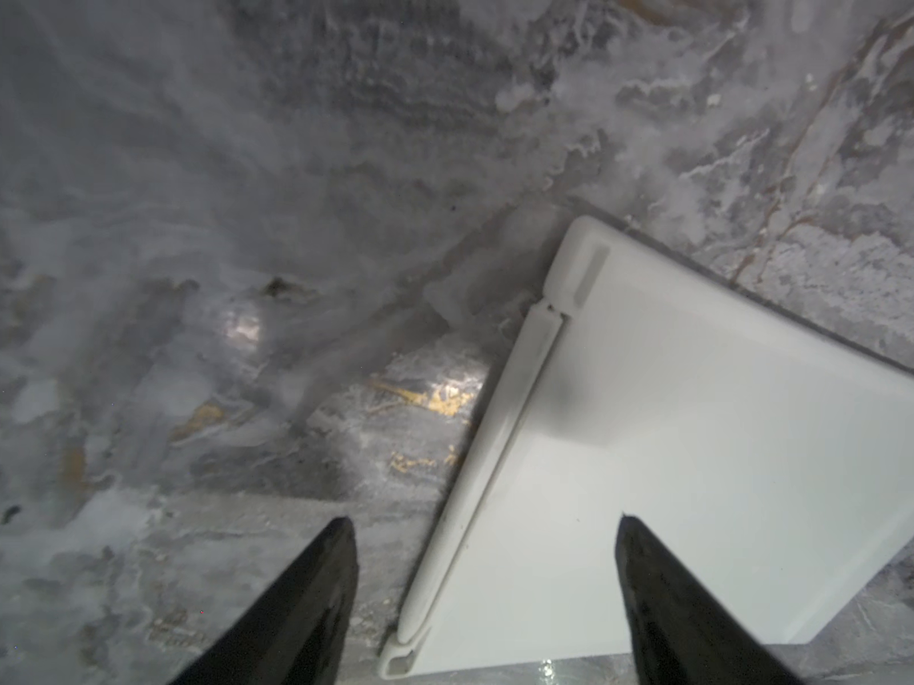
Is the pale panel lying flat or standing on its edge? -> Lying flat
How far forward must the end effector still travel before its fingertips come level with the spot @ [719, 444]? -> 38 mm.
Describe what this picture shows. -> A flat, pale panel with a long rounded bar along one side lies on a grey, marbled surface with golden-brown patches, with the dark tips of a gripper in front.
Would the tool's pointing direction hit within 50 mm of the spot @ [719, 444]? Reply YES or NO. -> NO.
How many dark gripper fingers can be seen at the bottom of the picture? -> Two
